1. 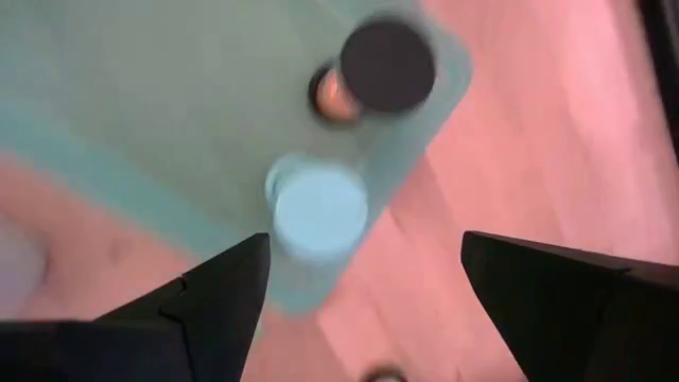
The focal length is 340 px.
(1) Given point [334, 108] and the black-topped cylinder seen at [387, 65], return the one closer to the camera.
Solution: black-topped cylinder seen at [387, 65]
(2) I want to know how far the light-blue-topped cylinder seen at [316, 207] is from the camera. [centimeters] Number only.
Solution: 15.9
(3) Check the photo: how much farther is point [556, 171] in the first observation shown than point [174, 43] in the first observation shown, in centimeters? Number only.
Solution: 8.8
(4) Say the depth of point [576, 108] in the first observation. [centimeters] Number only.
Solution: 30.6
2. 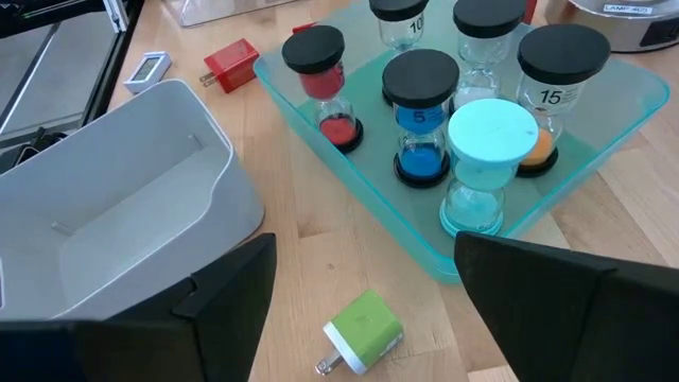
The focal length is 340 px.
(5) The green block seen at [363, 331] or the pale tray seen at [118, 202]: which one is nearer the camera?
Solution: green block
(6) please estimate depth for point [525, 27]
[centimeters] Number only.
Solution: 23.6
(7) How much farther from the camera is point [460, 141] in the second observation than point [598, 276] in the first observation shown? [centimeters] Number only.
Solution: 11.4
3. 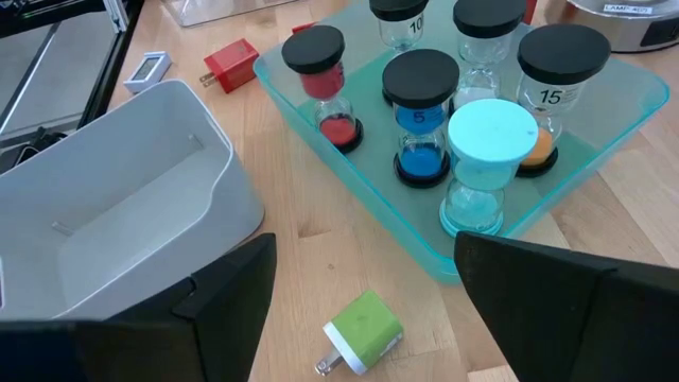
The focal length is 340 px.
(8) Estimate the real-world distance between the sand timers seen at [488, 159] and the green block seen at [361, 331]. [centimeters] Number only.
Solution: 11.9
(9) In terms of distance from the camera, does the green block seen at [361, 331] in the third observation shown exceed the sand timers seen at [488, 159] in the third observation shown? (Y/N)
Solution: Y
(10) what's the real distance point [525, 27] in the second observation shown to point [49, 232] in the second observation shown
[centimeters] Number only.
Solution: 42.8
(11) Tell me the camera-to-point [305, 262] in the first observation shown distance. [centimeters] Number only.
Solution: 26.5
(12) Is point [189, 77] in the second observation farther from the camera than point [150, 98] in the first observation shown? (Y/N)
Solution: Y
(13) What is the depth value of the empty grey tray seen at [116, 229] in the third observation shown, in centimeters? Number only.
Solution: 32.1
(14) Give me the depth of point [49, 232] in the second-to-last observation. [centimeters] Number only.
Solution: 31.1
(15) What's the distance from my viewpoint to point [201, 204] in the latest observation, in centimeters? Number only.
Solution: 31.8
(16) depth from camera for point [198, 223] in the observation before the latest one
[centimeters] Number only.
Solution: 23.7
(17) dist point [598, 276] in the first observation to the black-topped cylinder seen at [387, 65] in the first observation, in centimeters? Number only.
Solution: 12.0
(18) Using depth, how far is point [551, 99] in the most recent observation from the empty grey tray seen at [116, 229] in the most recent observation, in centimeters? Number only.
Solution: 36.7
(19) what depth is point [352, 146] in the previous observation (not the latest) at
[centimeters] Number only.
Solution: 31.6
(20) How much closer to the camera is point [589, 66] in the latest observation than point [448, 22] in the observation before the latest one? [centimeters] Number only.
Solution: 15.5
